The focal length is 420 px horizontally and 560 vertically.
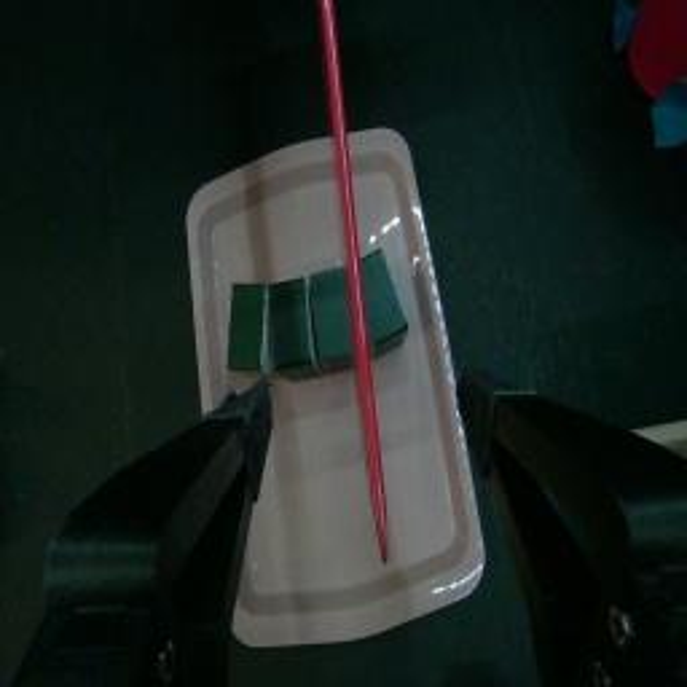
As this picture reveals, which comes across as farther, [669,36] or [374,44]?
[374,44]

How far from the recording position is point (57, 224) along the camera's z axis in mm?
308

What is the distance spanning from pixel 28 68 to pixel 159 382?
9.22 inches

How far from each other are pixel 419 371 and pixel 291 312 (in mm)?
83

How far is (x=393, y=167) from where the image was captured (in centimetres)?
27.3

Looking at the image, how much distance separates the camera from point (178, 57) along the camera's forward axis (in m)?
0.318

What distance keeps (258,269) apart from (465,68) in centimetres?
17.3

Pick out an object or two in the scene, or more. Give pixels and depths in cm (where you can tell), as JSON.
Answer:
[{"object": "green blocks", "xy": [318, 318], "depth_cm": 23.0}, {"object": "board", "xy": [256, 216], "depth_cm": 28.6}, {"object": "knife", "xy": [352, 269]}]

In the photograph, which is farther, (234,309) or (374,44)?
(374,44)

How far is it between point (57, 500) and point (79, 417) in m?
0.042

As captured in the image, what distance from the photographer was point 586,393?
246 mm

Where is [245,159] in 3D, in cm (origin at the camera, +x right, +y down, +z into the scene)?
(-7.1, -9.6, 29.7)

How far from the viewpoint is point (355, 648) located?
0.240 m

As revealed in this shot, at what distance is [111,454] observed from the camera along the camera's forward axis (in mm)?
274

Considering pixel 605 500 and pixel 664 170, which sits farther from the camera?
pixel 664 170

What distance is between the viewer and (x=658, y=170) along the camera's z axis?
25.9 centimetres

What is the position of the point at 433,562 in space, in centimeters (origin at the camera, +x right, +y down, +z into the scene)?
(5.0, 9.4, 23.9)

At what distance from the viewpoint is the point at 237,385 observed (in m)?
0.270
